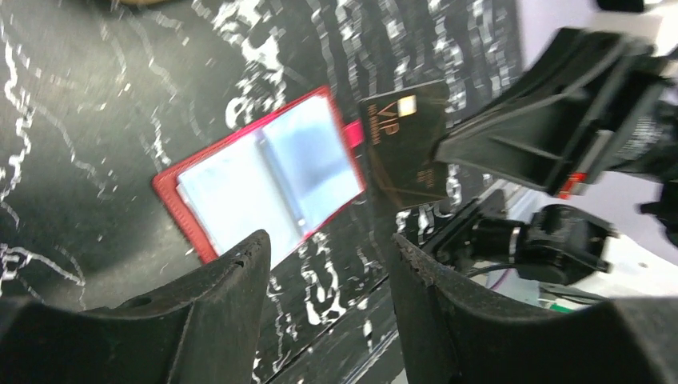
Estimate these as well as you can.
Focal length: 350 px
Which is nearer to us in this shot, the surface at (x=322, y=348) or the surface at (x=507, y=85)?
the surface at (x=322, y=348)

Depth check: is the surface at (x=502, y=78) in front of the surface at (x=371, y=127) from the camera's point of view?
no

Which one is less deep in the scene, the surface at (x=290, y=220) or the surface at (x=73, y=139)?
the surface at (x=73, y=139)

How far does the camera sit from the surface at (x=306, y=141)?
11in

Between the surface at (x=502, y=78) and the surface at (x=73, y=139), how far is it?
22in

